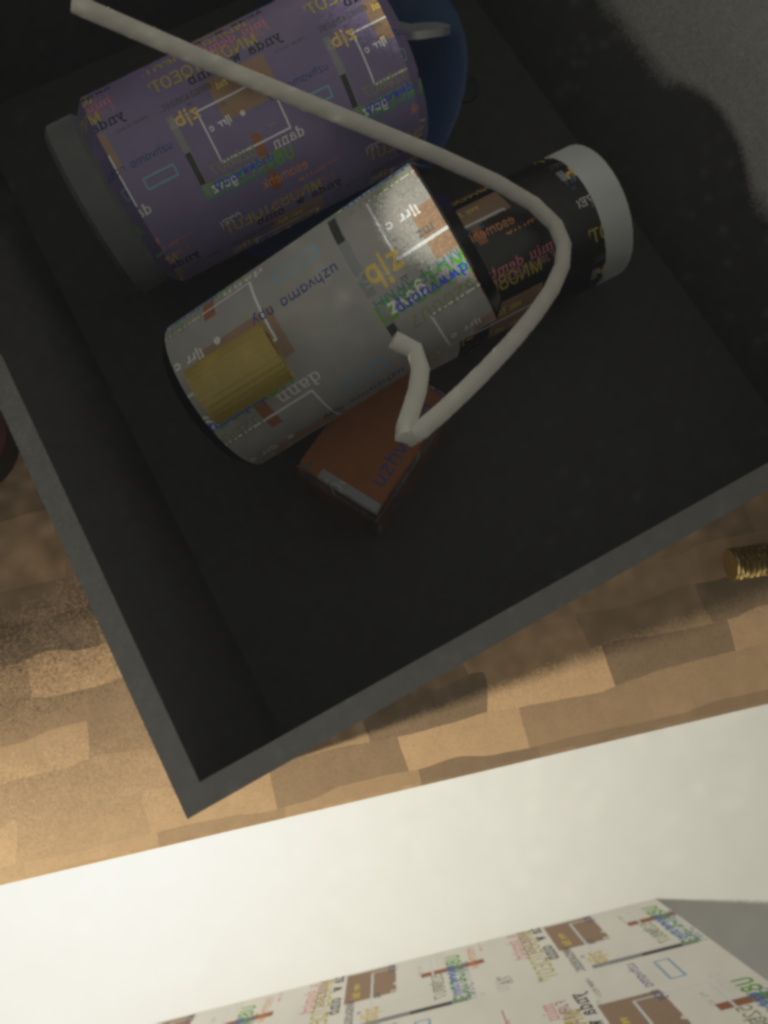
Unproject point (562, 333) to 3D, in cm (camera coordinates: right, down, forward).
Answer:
(9.3, -9.3, 39.5)

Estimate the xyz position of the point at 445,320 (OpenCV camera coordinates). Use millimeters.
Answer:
(22, -70, 277)

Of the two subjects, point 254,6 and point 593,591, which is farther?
point 254,6

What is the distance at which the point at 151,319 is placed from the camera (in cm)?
39.8

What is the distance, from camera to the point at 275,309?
275mm

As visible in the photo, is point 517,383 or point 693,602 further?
point 517,383

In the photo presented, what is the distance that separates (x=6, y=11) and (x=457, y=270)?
0.996 ft

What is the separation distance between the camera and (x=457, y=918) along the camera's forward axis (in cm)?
96.4

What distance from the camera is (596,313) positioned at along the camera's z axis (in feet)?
1.305

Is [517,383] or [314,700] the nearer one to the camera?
[314,700]

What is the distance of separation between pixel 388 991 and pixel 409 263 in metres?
0.871

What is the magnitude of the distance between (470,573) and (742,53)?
24.0 centimetres

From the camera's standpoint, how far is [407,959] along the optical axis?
953 millimetres

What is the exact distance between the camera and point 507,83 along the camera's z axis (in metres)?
0.433

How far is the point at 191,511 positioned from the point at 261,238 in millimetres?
133

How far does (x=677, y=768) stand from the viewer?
3.305 feet

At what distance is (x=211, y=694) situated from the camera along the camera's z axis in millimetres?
247
